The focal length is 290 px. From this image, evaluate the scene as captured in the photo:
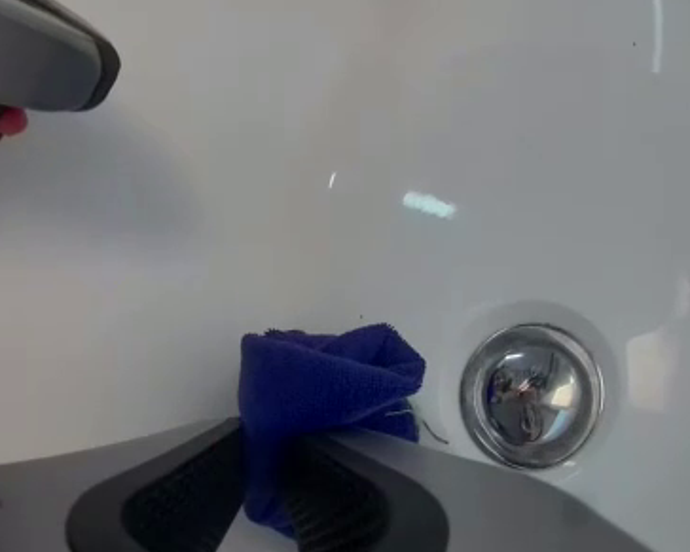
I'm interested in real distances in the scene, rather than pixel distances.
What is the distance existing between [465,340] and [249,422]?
0.12 m

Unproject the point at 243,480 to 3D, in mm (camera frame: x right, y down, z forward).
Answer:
(-34, 79, 90)

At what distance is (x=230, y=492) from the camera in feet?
0.26

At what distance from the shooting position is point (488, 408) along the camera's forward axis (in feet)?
0.47

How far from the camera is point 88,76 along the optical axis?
4.7 cm

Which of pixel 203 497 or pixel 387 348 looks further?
pixel 387 348

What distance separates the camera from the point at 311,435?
0.285ft

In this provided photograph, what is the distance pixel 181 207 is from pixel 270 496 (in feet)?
0.50

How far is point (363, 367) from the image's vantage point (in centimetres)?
9.7

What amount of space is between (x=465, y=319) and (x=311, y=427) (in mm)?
112

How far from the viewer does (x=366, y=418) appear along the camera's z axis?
9.7 centimetres

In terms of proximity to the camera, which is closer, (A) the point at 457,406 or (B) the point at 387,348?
(B) the point at 387,348

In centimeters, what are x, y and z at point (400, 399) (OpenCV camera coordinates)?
(2.2, 4.6, 10.4)

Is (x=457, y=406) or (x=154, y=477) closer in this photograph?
(x=154, y=477)

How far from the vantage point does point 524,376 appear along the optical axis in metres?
0.14

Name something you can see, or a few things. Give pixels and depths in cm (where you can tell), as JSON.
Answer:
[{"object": "chrome drain", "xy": [531, 393]}, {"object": "blue cloth", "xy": [325, 376], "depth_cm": 9.1}]

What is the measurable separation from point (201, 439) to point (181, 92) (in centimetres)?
19.1

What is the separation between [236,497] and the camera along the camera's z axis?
0.09 meters
